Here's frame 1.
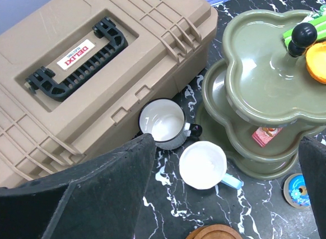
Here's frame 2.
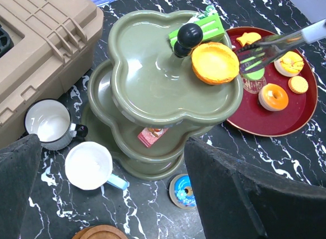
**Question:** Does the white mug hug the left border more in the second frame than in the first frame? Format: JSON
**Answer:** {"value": "yes"}

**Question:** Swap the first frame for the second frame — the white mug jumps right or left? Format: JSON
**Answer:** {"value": "left"}

